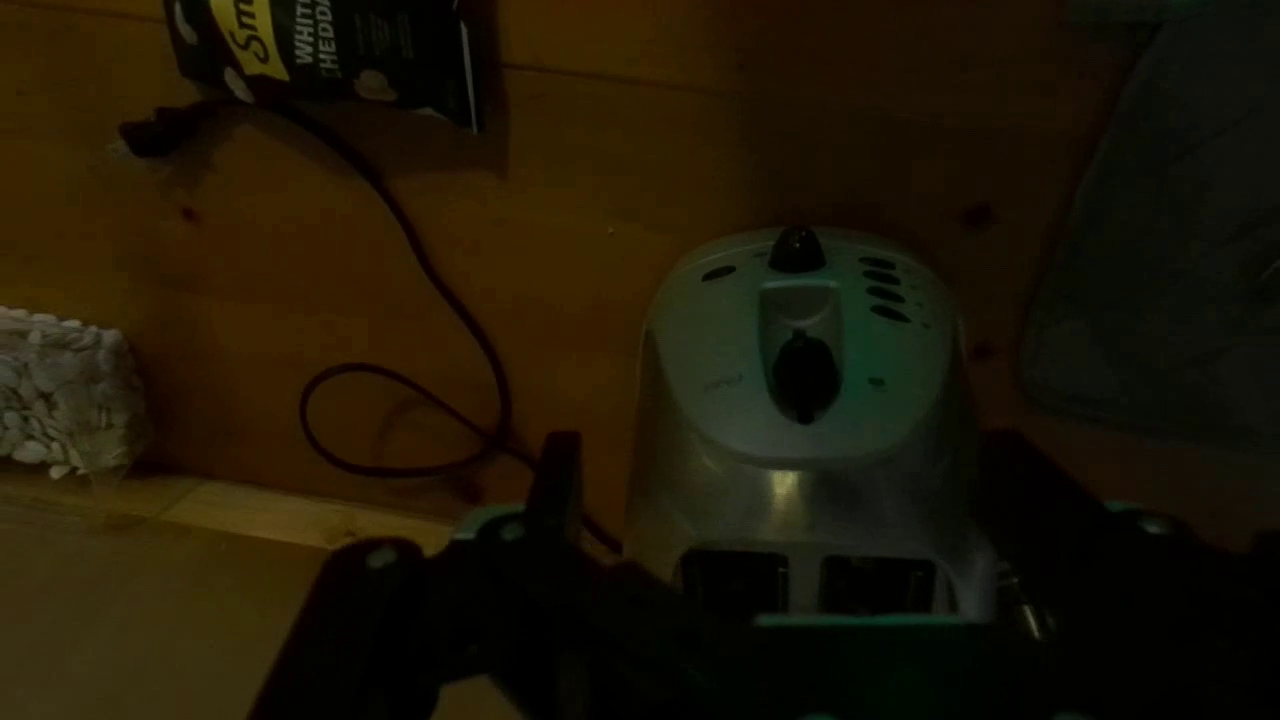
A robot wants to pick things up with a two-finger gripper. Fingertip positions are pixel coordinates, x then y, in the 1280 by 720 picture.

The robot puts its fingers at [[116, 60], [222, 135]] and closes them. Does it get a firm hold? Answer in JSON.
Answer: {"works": false, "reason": "slips"}

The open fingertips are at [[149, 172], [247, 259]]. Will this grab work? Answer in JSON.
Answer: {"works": false, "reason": "misses"}

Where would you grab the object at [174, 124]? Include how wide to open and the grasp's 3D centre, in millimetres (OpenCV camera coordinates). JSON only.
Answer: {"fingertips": [[106, 90], [209, 164]], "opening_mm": 61, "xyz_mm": [-264, -128, 399]}

